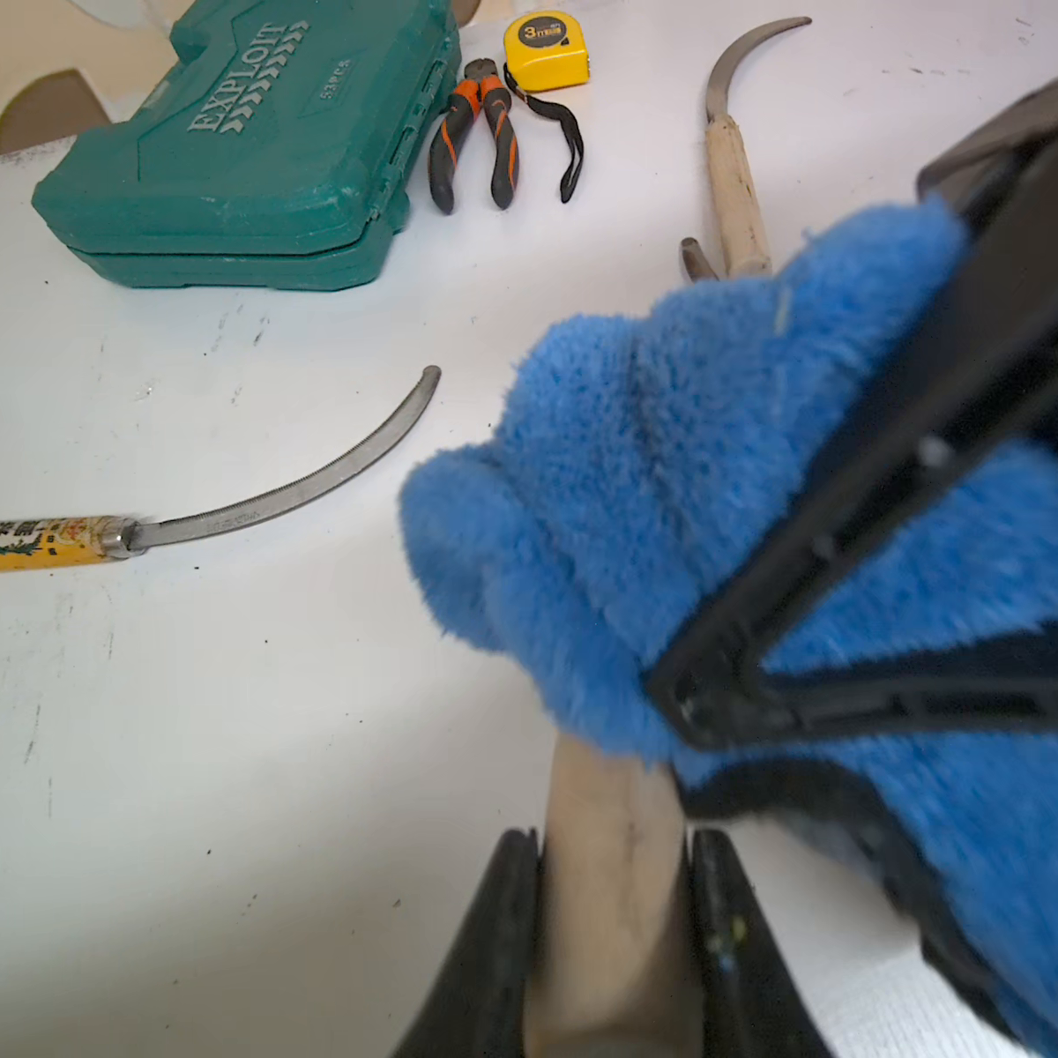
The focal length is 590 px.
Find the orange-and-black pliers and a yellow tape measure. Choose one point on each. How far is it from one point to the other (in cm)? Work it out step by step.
Orange-and-black pliers: pixel (479, 93), depth ≈ 40.9 cm
Yellow tape measure: pixel (543, 38), depth ≈ 41.3 cm
Offset across the image ≈ 5.9 cm
Depth offset = 41.3 − 40.9 = 0.4 cm
Distance = √(offset across the image² + depth offset²) = √(5.9² + 0.4²) = 5.9 cm
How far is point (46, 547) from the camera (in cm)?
28.3
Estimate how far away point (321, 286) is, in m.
0.35
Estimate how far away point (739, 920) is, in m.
0.07
